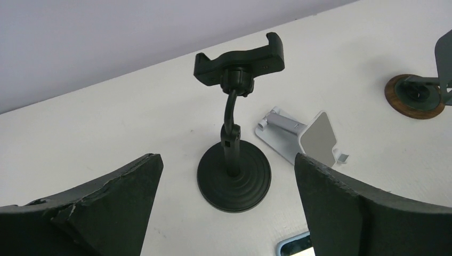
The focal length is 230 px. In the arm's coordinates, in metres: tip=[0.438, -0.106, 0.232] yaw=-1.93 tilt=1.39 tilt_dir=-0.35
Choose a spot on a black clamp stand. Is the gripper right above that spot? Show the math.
Black clamp stand: at (234, 173)
Going straight down, the gripper lands at: (234, 215)
Offset right in the picture ≈ 0.002 m
Offset up in the picture ≈ 0.053 m
Picture right, in the arm's axes = (cos(yaw), sin(yaw)) = (cos(-1.93), sin(-1.93)) = (-0.352, -0.936)
Picture up, in the arm's axes = (-sin(yaw), cos(yaw)) = (0.936, -0.352)
Move = offset right × picture right + offset up × picture up = 0.002 × (-0.352, -0.936) + 0.053 × (0.936, -0.352) = (0.049, -0.021) m
New position = tip + move = (0.438, -0.106) + (0.049, -0.021) = (0.487, -0.127) m
Distance to move = √(0.049² + (-0.021)²) = 0.053 m
Lined up (within 0.02 m)? 0.053 ≥ 0.02, so no
